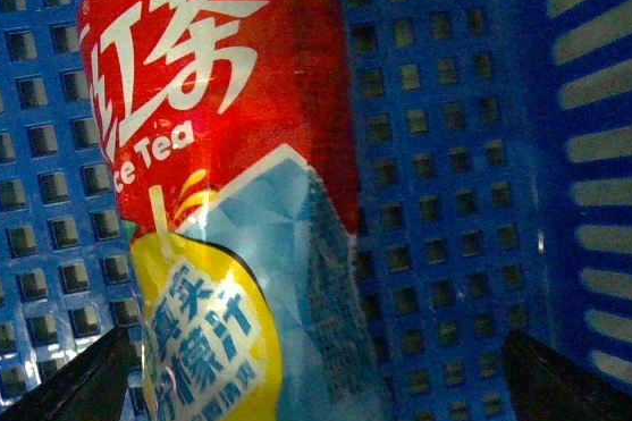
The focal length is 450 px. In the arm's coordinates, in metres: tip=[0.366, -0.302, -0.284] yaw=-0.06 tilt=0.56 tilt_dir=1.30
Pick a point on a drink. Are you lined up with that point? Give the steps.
Drink: pixel (218, 67)
Spot straight below the gripper: (310, 345)
Gap right in the picture ~ -0.021 m
Gap up in the picture ~ 0.055 m
Picture right, in the arm's axes = (cos(yaw), sin(yaw)) = (cos(-0.06), sin(-0.06)) = (0.998, -0.060)
Picture up, in the arm's axes = (-sin(yaw), cos(yaw)) = (0.060, 0.998)
Move = gap right * picture right + gap up * picture up = -0.021 * (0.998, -0.060) + 0.055 * (0.060, 0.998) = (-0.018, 0.056) m
Goal = tip + move = (0.366, -0.302) + (-0.018, 0.056) = (0.348, -0.246) m
Distance to move = sqrt((-0.018)**2 + 0.056**2) = 0.059 m
Lined up (within 0.02 m)? 0.059 >= 0.02, so no
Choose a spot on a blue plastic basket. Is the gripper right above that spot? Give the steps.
Blue plastic basket: pixel (493, 233)
Spot straight below the gripper: (310, 345)
Gap right in the picture ~ 0.072 m
Gap up in the picture ~ 0.028 m
Picture right, in the arm's axes = (cos(yaw), sin(yaw)) = (cos(-0.06), sin(-0.06)) = (0.998, -0.060)
Picture up, in the arm's axes = (-sin(yaw), cos(yaw)) = (0.060, 0.998)
Move = gap right * picture right + gap up * picture up = 0.072 * (0.998, -0.060) + 0.028 * (0.060, 0.998) = (0.074, 0.024) m
Goal = tip + move = (0.366, -0.302) + (0.074, 0.024) = (0.440, -0.278) m
Distance to move = sqrt(0.074**2 + 0.024**2) = 0.078 m
Lined up (within 0.02 m)? 0.078 >= 0.02, so no
